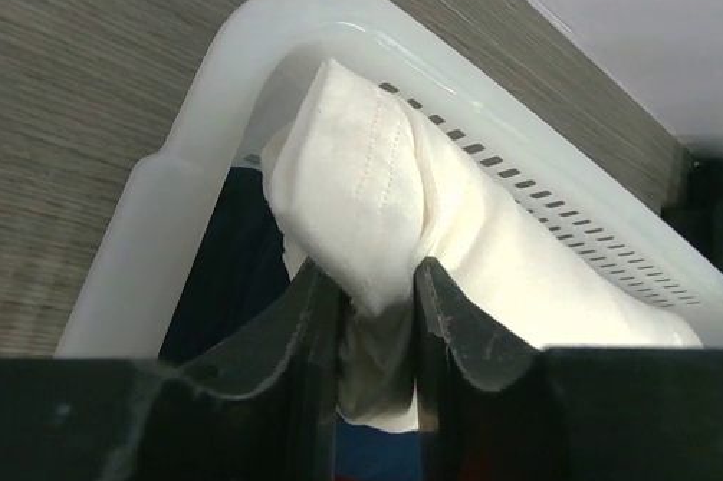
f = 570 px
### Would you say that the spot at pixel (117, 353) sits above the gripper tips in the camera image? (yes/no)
no

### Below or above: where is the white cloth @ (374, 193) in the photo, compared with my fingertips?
above

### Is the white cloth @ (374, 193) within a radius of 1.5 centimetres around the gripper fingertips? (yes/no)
no

